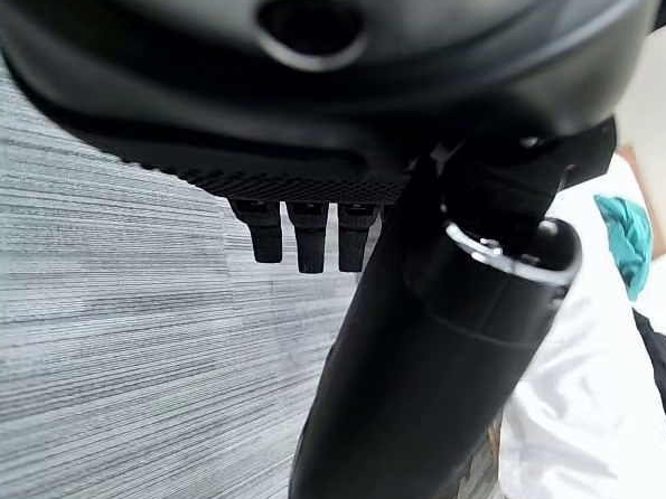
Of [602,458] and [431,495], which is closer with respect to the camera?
[431,495]

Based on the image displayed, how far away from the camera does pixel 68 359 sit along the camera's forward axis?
1.659 ft

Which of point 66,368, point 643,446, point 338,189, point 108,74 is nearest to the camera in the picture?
point 108,74

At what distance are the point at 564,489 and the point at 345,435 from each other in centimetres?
87.1

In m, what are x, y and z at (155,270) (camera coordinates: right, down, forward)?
(-0.321, 0.038, 0.624)

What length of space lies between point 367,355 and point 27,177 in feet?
2.20

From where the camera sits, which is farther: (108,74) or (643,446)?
(643,446)

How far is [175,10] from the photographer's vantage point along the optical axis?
42 mm

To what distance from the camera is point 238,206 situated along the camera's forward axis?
0.12 m

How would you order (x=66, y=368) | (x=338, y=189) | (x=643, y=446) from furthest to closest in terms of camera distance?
(x=643, y=446), (x=66, y=368), (x=338, y=189)

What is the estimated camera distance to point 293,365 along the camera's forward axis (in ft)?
2.57

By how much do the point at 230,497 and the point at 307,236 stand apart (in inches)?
26.66

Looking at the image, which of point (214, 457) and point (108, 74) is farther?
point (214, 457)

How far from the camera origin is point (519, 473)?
0.70 m

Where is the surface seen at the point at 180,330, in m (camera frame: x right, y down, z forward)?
(-0.280, 0.150, 0.629)

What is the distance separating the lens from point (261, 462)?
0.67 metres

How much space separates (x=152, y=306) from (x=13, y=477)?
27.9cm

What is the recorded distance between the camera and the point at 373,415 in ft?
0.20

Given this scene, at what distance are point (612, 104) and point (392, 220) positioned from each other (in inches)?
1.61

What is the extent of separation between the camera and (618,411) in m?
0.63

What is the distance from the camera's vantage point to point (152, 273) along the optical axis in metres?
0.62

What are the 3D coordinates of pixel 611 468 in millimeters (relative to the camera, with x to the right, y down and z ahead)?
(545, 428, 613)

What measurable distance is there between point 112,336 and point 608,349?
917 mm
